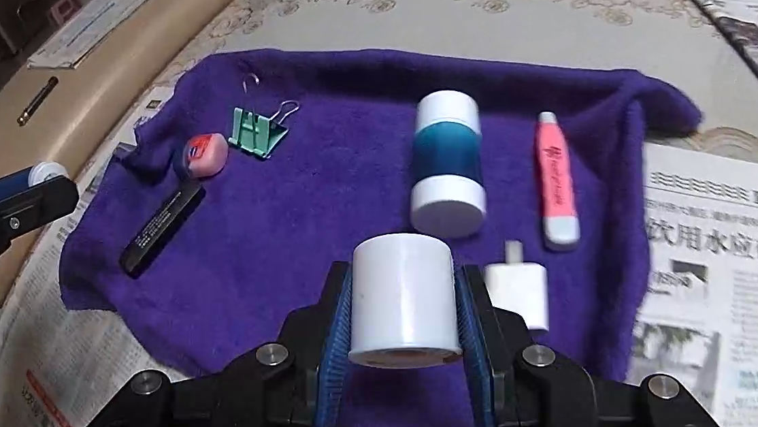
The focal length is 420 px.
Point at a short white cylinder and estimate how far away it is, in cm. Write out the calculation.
Location: (402, 274)
Edge pixels: (352, 300), (454, 300)
Apparent size = 454 - 352 = 102 px
Actual size ~ 2.6 cm
Depth = focal length * actual size / apparent size = 420 * 2.6 / 102 = 10.7 cm
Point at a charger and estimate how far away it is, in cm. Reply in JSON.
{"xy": [516, 283], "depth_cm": 16.3}
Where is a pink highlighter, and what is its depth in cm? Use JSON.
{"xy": [557, 188], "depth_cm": 20.4}
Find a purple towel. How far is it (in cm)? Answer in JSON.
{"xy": [258, 246], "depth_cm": 23.1}
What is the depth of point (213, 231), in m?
0.24
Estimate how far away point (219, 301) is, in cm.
21.3
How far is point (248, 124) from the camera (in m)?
0.28
